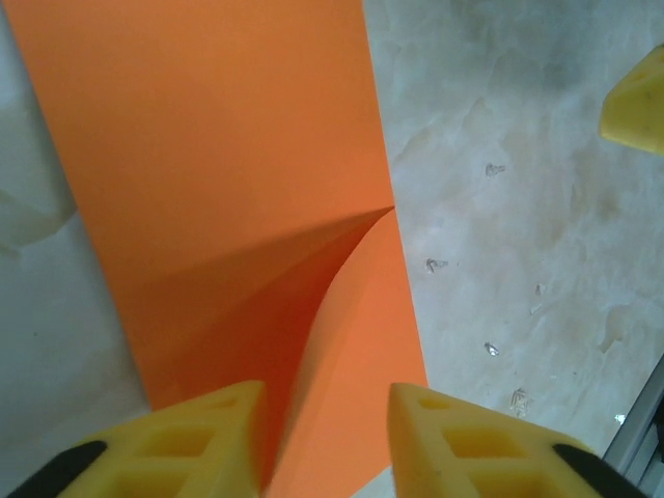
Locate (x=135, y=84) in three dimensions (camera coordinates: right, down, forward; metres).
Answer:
(-0.045, -0.040, 0.096)

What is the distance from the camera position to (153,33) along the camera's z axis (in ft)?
0.319

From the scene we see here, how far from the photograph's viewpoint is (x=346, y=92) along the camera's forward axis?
0.130m

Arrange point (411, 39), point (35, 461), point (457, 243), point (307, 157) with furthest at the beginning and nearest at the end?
point (457, 243)
point (411, 39)
point (307, 157)
point (35, 461)

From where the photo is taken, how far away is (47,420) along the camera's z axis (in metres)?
0.091

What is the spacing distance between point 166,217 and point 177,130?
0.022 meters

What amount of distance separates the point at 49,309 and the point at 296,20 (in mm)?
100

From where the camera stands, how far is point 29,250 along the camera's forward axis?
3.43 inches

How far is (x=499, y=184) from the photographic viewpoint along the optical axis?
18.1cm

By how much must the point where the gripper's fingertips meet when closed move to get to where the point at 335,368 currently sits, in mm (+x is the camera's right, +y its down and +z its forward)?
(3, 4, 40)

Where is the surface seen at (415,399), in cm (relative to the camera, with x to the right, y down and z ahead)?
(1.8, 2.9, 8.1)

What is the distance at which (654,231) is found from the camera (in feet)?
0.950

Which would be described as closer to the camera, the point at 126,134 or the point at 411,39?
the point at 126,134

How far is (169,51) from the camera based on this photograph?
0.327 ft

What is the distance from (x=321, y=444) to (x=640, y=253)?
0.269 metres

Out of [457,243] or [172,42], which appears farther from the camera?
[457,243]

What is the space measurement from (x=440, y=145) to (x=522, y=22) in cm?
8.1

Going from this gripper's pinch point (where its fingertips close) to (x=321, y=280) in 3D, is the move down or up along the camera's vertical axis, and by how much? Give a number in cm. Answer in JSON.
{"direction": "up", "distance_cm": 2.5}

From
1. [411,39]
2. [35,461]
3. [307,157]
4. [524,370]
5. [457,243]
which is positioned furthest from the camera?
[524,370]

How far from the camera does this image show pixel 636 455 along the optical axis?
0.988 feet

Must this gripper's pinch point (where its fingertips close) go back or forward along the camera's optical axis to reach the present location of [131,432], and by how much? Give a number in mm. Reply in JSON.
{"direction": "back", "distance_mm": 26}

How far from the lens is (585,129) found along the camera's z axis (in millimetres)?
222

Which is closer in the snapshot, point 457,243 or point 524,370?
point 457,243

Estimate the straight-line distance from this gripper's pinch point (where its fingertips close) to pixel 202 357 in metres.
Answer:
0.037

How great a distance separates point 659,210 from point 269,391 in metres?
0.318

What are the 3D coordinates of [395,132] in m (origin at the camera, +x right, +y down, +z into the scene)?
(0.025, -0.042, 0.143)
